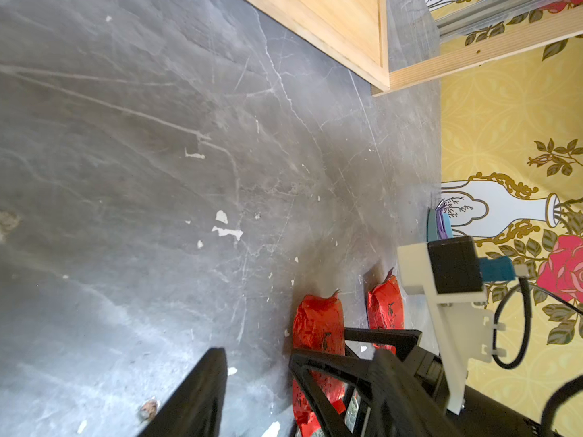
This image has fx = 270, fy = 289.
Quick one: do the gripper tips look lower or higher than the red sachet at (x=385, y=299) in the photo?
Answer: lower
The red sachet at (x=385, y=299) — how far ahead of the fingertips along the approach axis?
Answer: 0.179 m
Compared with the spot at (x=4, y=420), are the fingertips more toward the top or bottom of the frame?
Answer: top
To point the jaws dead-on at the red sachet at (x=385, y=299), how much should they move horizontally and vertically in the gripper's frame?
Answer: 0.108 m to the right, 0.144 m down
